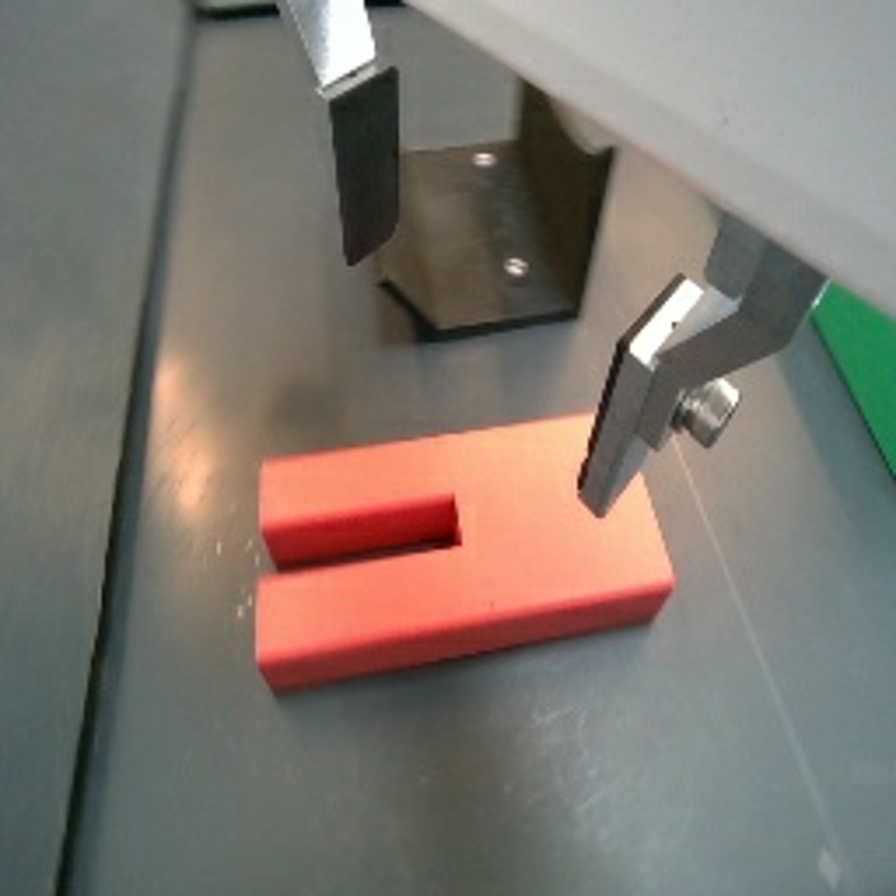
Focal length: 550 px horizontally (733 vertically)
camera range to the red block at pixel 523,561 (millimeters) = 201
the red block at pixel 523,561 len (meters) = 0.151
